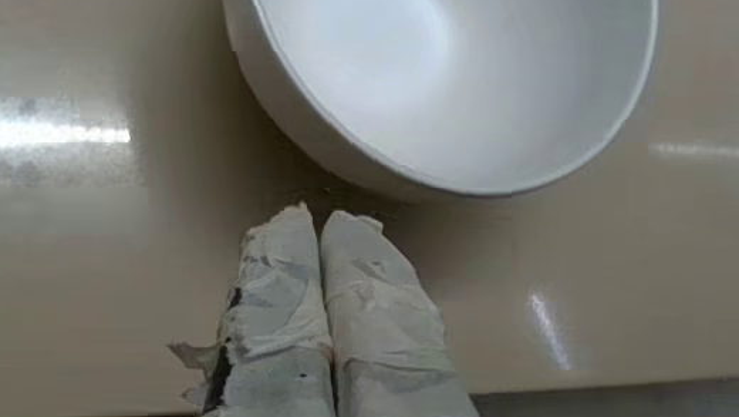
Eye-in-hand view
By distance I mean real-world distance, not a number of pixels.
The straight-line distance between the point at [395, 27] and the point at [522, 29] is 4 centimetres.
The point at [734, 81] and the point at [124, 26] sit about 22 centimetres from each other.
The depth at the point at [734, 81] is 36 centimetres.
